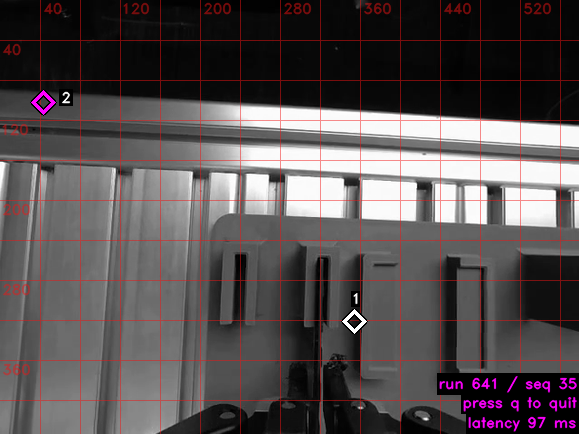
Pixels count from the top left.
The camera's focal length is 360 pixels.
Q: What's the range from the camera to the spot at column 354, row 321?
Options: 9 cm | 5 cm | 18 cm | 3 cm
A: 18 cm
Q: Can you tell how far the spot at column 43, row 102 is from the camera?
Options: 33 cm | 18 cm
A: 18 cm
